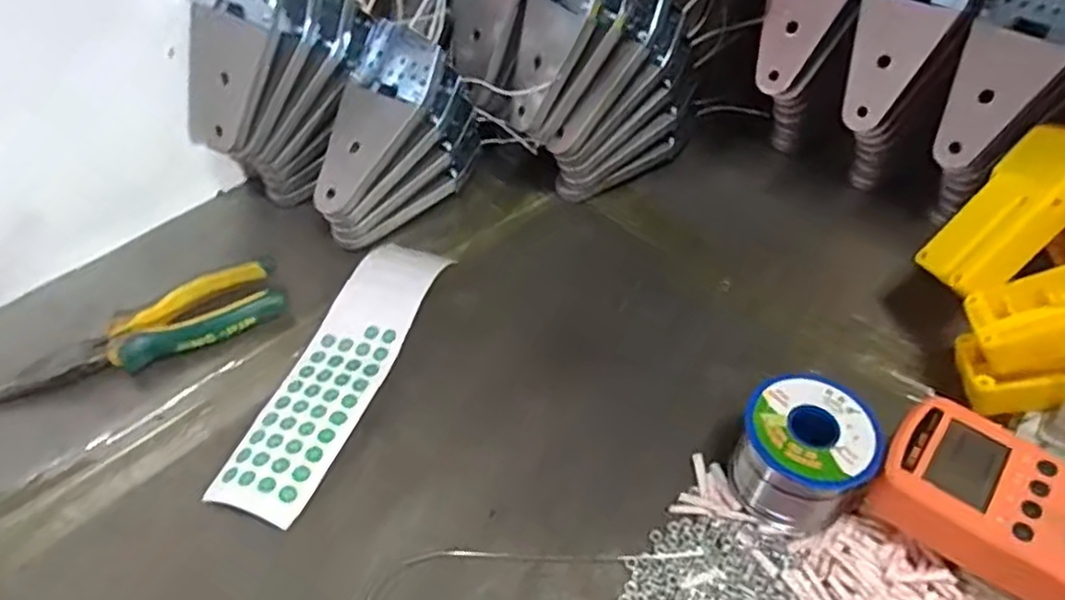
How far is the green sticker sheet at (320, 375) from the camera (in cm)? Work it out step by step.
Edges: (423, 250), (246, 512)
Actual size ~ 19.8 cm
Apparent size = sqrt((423 - 246)**2 + (512 - 250)**2) = 316 px
Focal length ~ 700 px
Depth = focal length * actual size / apparent size = 700 * 19.8 / 316 = 43.9 cm
